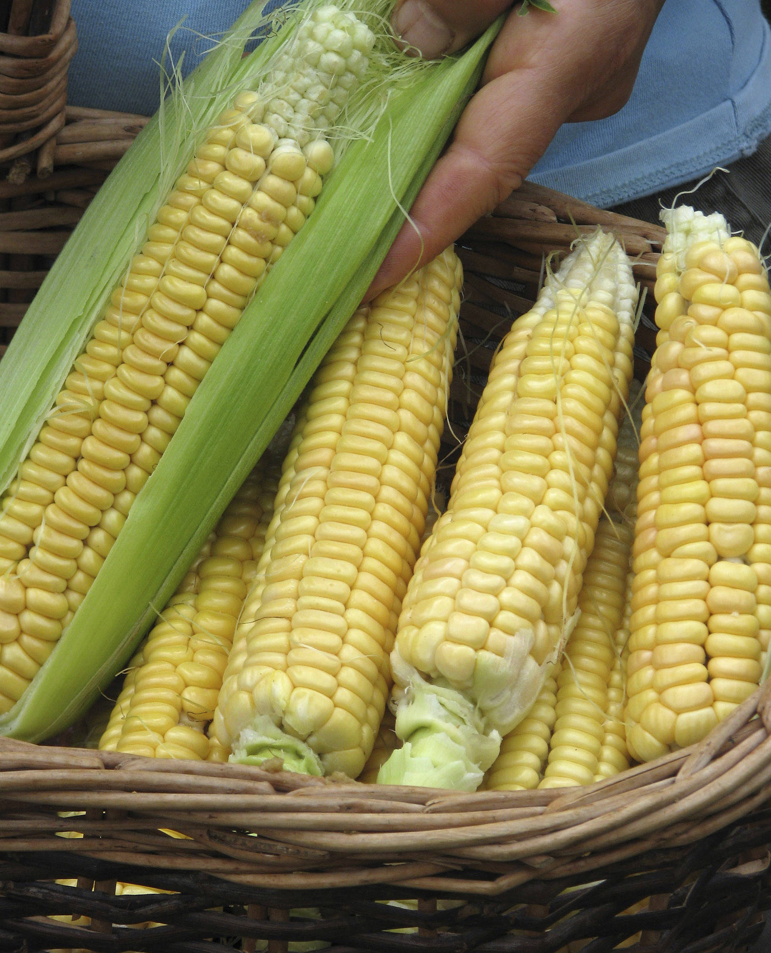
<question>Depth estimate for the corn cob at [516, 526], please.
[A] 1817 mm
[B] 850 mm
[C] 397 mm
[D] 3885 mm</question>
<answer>[C] 397 mm</answer>
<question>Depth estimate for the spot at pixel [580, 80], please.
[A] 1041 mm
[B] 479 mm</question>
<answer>[B] 479 mm</answer>
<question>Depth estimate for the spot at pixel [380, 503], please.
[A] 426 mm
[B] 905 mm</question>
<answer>[A] 426 mm</answer>
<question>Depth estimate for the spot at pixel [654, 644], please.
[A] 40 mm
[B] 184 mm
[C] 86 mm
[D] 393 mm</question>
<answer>[D] 393 mm</answer>
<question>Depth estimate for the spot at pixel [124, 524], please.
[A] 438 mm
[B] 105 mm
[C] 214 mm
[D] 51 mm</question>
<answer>[A] 438 mm</answer>
